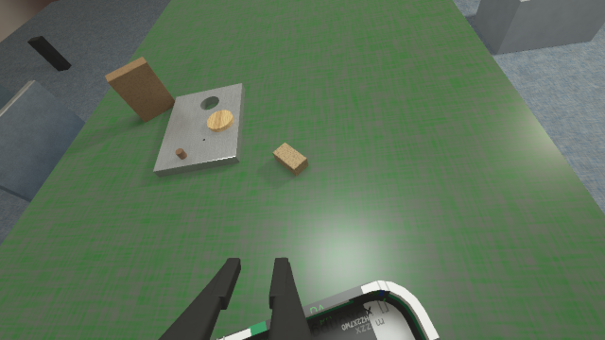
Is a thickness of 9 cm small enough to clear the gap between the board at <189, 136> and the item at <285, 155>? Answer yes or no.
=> No.
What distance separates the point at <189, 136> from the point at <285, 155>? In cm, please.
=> 20 cm.
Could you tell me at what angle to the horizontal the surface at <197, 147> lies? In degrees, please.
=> 0°.
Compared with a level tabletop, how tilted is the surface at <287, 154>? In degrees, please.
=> 0°.
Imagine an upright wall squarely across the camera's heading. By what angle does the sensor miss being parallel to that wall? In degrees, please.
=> 54°.
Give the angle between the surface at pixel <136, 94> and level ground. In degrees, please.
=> 90°.
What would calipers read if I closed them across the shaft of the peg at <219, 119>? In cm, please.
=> 5 cm.
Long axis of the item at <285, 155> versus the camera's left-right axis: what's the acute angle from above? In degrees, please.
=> 47°.
